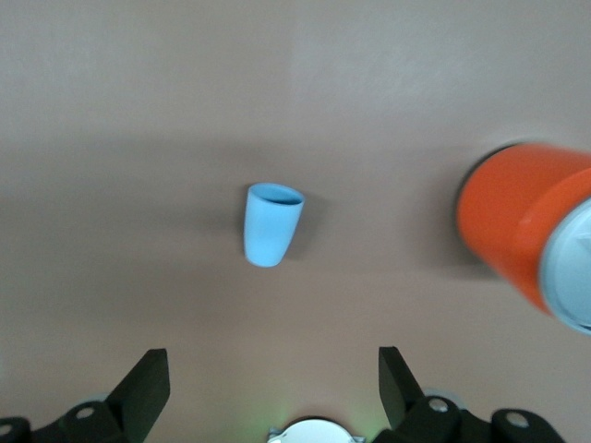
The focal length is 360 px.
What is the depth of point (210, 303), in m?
0.61
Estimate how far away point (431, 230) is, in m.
0.54
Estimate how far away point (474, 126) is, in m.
0.49
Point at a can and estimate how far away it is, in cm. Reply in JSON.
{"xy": [517, 230], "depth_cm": 37.4}
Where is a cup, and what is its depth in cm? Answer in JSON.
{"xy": [271, 224], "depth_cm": 49.1}
